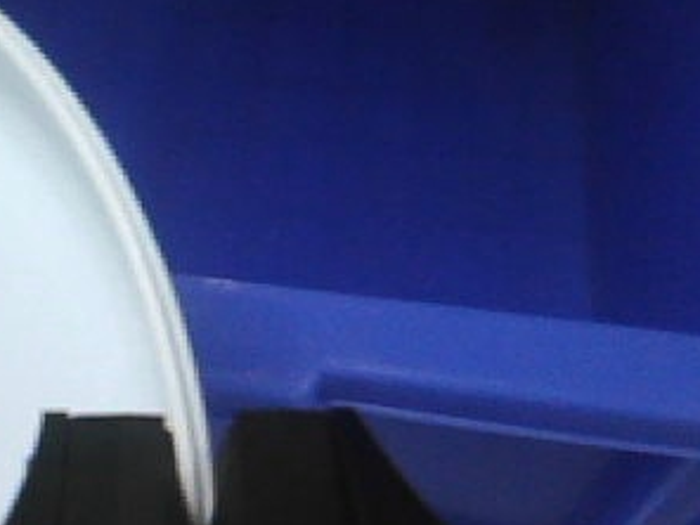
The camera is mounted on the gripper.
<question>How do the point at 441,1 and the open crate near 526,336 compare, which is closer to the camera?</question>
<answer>the open crate near 526,336</answer>
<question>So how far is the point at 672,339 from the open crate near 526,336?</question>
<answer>about 1.0 inches</answer>
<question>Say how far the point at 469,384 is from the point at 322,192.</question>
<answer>about 9.0 inches</answer>
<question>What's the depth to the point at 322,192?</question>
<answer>about 17.2 inches</answer>
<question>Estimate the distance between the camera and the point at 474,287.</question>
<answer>about 16.6 inches</answer>
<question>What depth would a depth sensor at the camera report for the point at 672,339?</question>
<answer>about 8.8 inches</answer>
